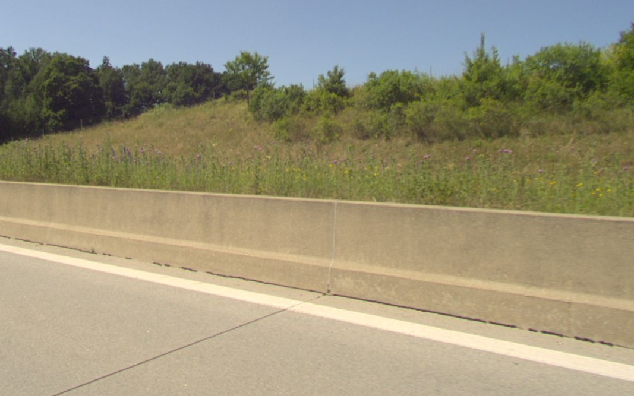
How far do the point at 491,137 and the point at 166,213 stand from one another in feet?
94.7

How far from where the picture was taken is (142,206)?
777cm

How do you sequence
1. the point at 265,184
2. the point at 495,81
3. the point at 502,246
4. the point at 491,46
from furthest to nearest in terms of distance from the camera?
1. the point at 491,46
2. the point at 495,81
3. the point at 265,184
4. the point at 502,246

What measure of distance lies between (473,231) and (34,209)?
6.90 metres

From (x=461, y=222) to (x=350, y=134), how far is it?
3346cm

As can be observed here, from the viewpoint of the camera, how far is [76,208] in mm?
8511

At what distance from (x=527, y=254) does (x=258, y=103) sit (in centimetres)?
4225

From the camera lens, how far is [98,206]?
8276 millimetres

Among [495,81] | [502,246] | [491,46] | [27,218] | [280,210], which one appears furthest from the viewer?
[491,46]

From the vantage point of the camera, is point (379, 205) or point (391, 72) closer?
point (379, 205)

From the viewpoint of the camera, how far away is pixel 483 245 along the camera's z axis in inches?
217

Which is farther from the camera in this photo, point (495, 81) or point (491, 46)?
point (491, 46)

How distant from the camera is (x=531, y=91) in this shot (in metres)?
35.0

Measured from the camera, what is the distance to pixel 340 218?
20.5 feet

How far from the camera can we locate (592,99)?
34.5 m

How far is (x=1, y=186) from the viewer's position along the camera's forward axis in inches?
384

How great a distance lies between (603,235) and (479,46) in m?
37.0

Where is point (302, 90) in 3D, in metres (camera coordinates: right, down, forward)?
(-1.12, -7.93, 44.98)

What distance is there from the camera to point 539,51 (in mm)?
35956

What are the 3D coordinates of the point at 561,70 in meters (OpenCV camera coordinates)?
(13.15, -6.89, 34.93)

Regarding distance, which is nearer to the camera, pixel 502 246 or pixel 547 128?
pixel 502 246

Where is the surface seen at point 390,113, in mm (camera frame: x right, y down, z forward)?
(4554, -5275, 38995)

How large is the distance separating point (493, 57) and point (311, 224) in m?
36.3
